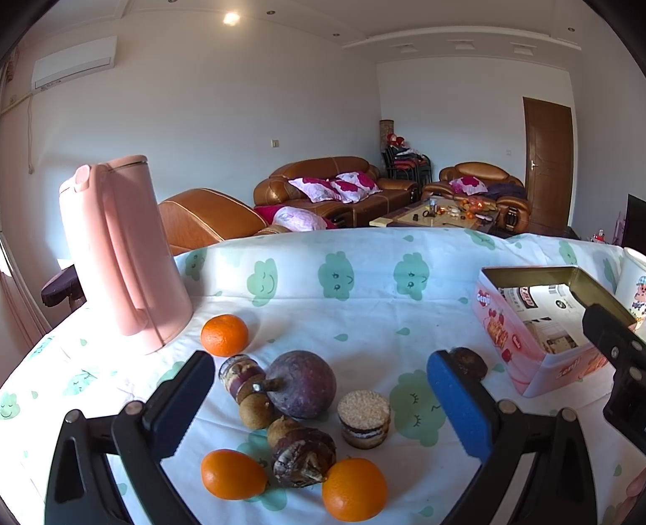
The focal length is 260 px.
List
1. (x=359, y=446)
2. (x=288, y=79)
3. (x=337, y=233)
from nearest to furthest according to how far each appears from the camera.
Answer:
(x=359, y=446) → (x=337, y=233) → (x=288, y=79)

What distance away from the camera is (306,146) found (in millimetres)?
3030

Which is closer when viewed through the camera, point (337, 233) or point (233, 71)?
point (337, 233)

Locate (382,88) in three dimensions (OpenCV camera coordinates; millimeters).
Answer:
(1123, -3297, 3928)

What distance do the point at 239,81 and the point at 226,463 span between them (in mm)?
2978

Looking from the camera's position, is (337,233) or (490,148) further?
(490,148)

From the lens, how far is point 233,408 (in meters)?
0.17

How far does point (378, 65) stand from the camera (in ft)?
12.29

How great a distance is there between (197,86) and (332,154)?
207.0 centimetres

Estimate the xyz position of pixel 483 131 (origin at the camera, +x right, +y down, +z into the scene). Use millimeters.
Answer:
(2614, -2194, 3182)

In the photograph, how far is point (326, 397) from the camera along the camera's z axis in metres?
0.15

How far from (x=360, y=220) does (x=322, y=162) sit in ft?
3.52

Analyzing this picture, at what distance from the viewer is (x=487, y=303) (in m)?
0.23

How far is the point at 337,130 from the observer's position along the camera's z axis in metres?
3.40

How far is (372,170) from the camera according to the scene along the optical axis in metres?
3.65

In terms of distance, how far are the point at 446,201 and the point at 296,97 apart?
7.138 feet

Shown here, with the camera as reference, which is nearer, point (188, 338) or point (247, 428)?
point (247, 428)

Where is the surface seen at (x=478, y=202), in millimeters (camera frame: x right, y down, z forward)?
(1349, -545, 1891)

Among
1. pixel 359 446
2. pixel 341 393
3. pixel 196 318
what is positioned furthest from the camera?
pixel 196 318

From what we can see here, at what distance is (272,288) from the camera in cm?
33.0

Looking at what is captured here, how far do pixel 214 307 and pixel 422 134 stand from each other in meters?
4.65

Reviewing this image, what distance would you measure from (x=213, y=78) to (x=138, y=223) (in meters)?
2.62

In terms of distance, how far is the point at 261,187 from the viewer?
8.377 ft
